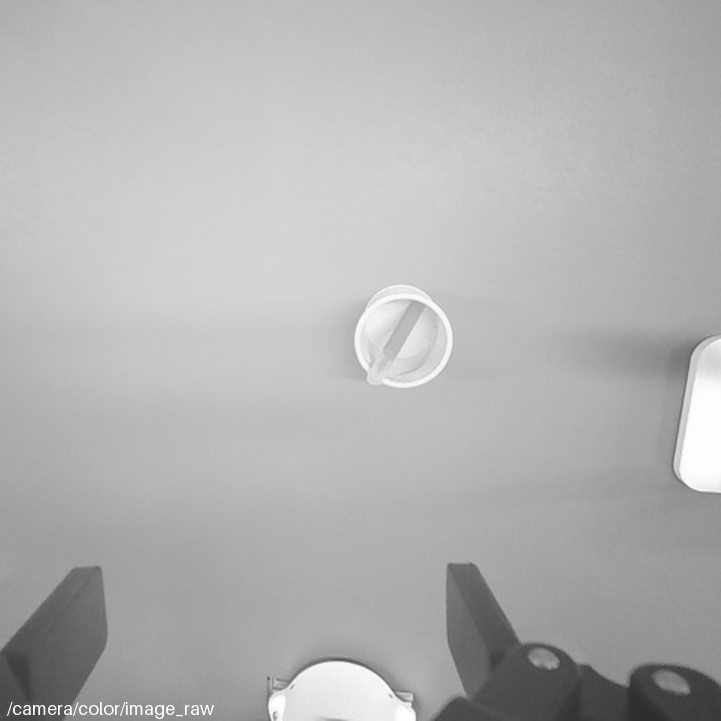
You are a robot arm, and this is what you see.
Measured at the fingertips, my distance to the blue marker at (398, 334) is 429 millimetres.
